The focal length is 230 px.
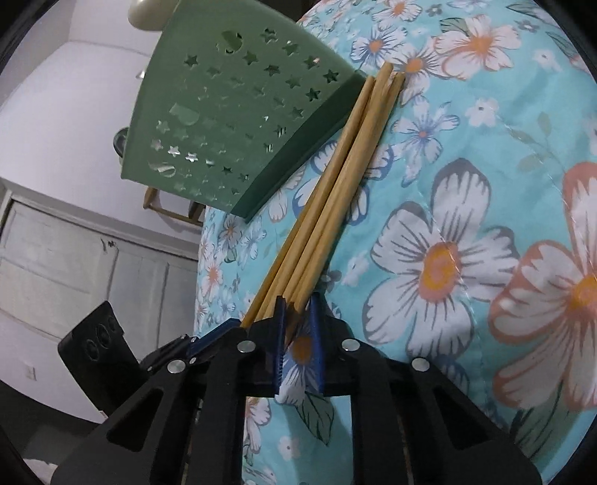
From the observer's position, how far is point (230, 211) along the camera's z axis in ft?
0.757

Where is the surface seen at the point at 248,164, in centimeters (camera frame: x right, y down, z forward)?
(-3.9, -6.9, 18.1)

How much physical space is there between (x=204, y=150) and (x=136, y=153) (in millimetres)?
64

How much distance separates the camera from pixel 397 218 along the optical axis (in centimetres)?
9.4

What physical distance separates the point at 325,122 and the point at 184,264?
1.631 metres

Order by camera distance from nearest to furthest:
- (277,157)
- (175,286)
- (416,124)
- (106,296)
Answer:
(416,124) → (277,157) → (106,296) → (175,286)

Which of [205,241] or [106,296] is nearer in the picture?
[205,241]

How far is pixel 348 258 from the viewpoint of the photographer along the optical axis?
11.1cm

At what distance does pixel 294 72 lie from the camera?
0.382 ft

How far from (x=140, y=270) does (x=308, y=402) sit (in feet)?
5.307

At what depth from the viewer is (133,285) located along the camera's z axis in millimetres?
1253

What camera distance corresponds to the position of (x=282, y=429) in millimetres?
108

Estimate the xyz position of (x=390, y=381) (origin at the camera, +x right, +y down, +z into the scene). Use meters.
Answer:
(0.032, 0.045, 0.063)

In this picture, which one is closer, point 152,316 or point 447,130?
point 447,130

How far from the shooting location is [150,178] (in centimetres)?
17.4

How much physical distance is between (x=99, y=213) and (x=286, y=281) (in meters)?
1.459

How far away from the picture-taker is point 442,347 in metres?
0.063

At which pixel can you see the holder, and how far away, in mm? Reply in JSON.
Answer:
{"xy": [239, 108], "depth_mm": 136}
